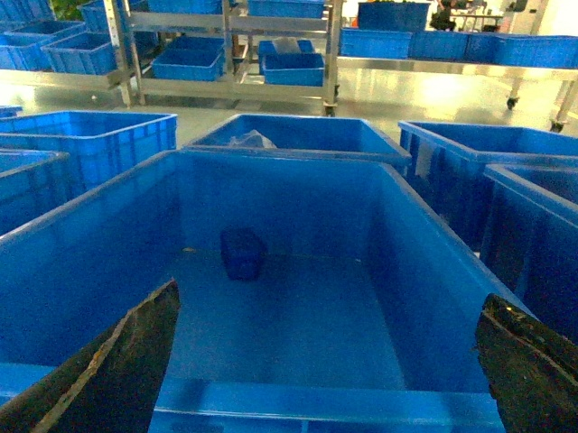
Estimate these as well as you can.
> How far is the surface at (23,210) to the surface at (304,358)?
364 mm.
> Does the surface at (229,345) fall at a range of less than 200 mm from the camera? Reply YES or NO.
NO.
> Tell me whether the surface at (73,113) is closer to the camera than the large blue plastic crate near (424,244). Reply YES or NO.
NO.
